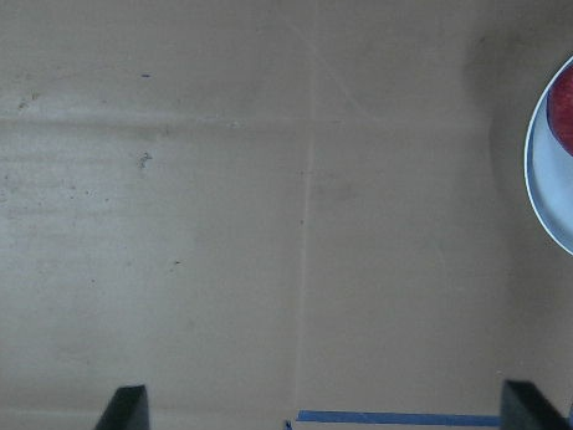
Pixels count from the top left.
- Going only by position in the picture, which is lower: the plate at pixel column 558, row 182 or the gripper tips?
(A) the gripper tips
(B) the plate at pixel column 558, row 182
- A
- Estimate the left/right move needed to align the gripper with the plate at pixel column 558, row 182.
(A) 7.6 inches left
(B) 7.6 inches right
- B
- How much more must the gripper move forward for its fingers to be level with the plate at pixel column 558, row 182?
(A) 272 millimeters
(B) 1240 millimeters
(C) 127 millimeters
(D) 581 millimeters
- A
